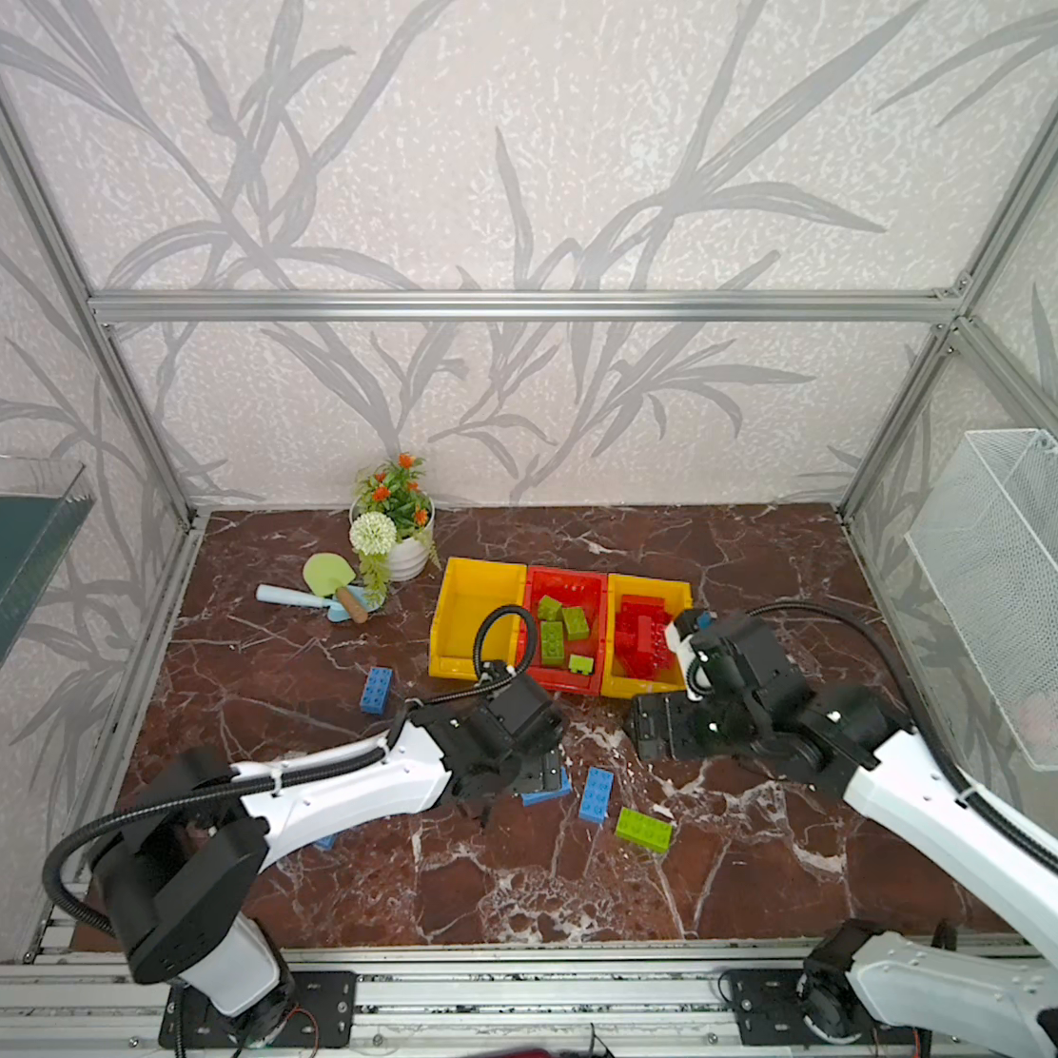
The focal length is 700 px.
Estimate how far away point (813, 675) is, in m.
1.019
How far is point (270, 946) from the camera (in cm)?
66.3
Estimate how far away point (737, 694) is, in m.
0.600
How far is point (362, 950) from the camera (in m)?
0.795
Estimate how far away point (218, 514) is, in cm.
124.2
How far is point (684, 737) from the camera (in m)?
0.690
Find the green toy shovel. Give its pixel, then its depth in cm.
(326, 576), 113.5 cm
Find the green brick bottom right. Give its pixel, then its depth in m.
(636, 826), 0.866 m
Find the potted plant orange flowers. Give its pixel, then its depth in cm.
(392, 525), 100.8 cm
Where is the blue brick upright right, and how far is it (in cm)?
(593, 808), 88.1 cm
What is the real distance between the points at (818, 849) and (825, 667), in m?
0.278
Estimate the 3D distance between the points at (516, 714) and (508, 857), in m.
0.295
